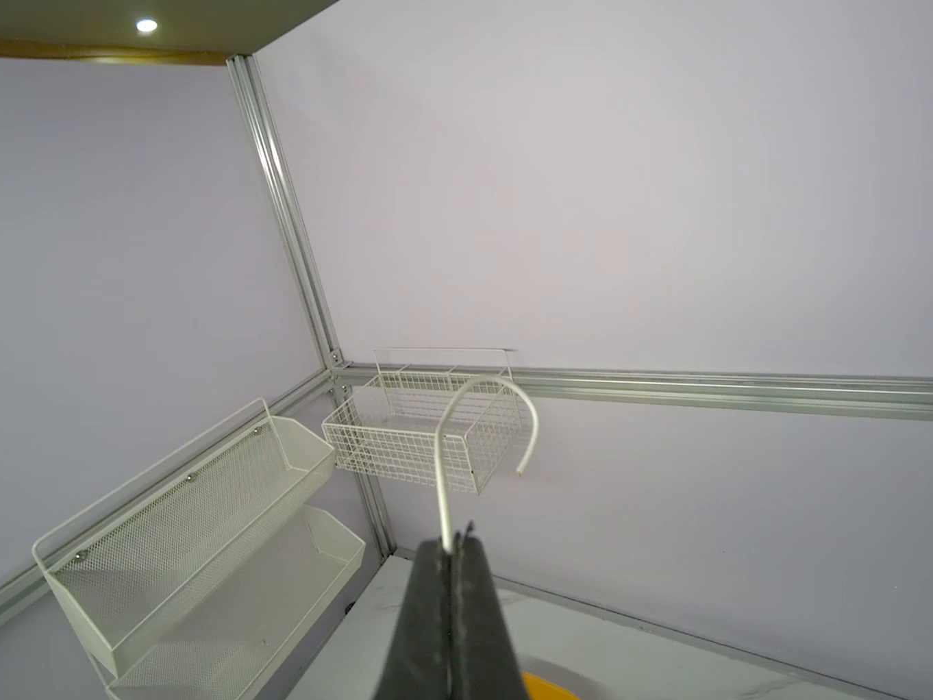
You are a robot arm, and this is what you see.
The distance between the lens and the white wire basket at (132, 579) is 59.0 centimetres.
